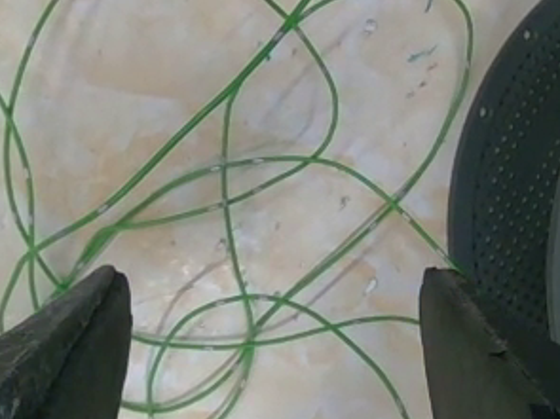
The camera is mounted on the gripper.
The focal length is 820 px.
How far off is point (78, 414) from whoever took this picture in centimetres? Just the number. 11.2
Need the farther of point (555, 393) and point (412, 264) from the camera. point (412, 264)
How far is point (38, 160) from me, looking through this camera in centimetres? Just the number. 24.5
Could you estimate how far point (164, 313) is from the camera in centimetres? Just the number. 26.1
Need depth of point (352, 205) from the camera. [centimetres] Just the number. 26.8
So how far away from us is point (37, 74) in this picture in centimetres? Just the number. 24.1
